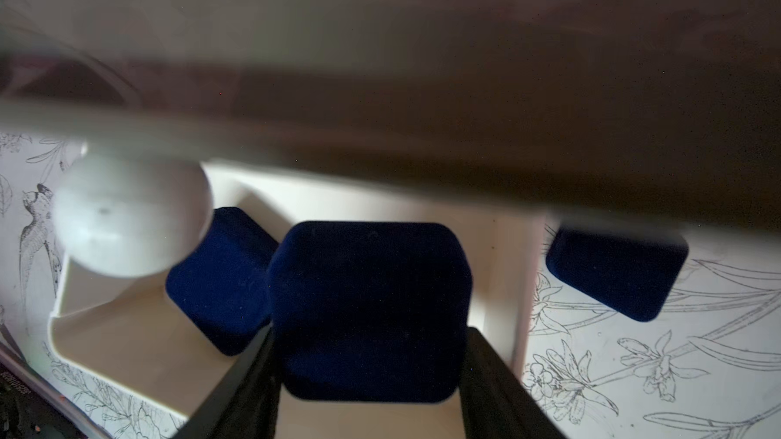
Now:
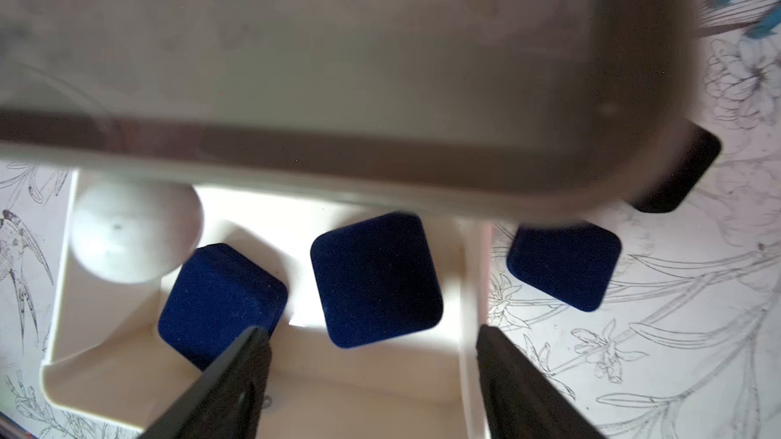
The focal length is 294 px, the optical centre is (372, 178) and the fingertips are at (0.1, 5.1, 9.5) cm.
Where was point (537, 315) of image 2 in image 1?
[579, 320]
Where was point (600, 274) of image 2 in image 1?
[659, 281]
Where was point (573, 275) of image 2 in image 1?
[625, 279]
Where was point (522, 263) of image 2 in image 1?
[564, 263]
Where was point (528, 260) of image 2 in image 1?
[571, 260]
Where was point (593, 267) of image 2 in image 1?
[651, 273]
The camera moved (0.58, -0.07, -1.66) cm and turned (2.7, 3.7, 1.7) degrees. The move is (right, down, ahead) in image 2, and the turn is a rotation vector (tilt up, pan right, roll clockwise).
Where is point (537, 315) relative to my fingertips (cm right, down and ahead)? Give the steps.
Match in image 1: (579, 320)
Lens distortion: small
With the camera's turn undone = (579, 320) rotated by (-2.7, -3.7, -1.7) degrees = (560, 325)
Shift in x = 560 - 537 = 23 px
Pixels from centre = 560 - 372 = 188 px
Depth = (focal length * move right - pixels from centre * move ahead) / shift = (294 * 0.58 - 188 * (-1.66)) / 23 = (170.52 - (-312.08)) / 23 = 482.6 / 23 = 21.0 cm
Right of the camera: about 11.8 cm
Down from the camera: about 9.1 cm
From the fingertips = (right, down, depth) - fingertips = (11.8, 9.1, 21.0) - (0.1, 5.1, 9.5) = (11.7, 4.0, 11.5) cm
Would closing now pinch that exact spot? no
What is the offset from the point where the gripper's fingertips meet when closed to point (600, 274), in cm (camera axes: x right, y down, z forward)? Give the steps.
Match in image 1: (659, 281)
Lens distortion: small
With the camera's turn undone = (659, 281) rotated by (-2.7, -3.7, -1.7) degrees = (631, 282)
Shift in x = 631 - 600 = 31 px
Pixels from centre = 631 - 372 = 259 px
Depth = (focal length * move right - pixels from centre * move ahead) / shift = (294 * 0.58 - 259 * (-1.66)) / 31 = (170.52 - (-429.94)) / 31 = 600.46 / 31 = 19.4 cm
Right of the camera: about 15.1 cm
Down from the camera: about 5.9 cm
From the fingertips = (right, down, depth) - fingertips = (15.1, 5.9, 19.4) - (0.1, 5.1, 9.5) = (15.0, 0.8, 9.9) cm
Would closing now pinch that exact spot? no
